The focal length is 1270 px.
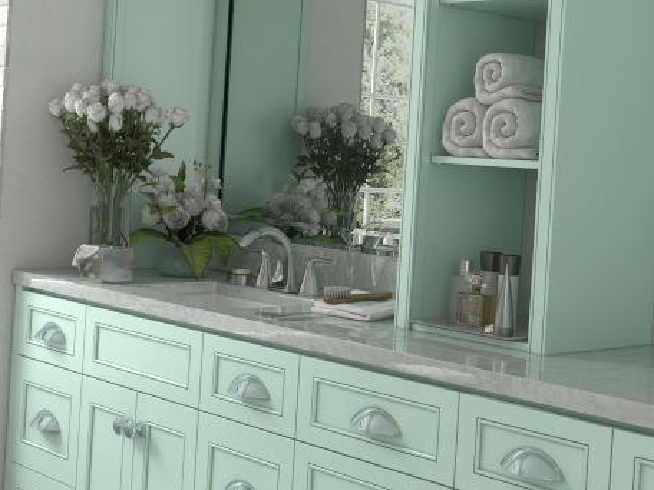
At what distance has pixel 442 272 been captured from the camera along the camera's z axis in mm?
3362

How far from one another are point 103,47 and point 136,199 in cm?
54

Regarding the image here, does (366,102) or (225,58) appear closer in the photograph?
(366,102)

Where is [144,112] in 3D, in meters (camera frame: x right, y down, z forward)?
(-0.59, -0.43, 4.12)

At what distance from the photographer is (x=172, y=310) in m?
3.57

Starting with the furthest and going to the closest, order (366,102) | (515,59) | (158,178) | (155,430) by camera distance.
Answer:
(158,178)
(366,102)
(155,430)
(515,59)

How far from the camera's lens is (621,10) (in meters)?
3.05

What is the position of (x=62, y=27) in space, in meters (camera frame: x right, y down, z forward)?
(-0.89, -0.73, 4.29)

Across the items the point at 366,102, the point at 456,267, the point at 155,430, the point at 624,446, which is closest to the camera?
the point at 624,446

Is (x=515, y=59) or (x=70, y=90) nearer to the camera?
(x=515, y=59)

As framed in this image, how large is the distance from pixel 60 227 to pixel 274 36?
0.98m

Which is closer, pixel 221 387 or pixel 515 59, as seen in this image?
pixel 515 59

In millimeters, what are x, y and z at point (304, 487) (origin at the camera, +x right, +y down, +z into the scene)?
(-53, 594, 3165)

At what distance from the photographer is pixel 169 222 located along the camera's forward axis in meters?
4.22

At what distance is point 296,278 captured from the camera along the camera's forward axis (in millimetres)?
4040

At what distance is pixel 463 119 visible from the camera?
319 cm

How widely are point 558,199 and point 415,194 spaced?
45 centimetres

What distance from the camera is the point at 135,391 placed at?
372 cm

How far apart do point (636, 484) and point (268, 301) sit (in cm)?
180

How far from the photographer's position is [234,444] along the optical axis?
3376mm

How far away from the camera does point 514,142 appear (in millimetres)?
3081

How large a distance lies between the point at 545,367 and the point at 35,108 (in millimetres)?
2180

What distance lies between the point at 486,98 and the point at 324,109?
1117 mm
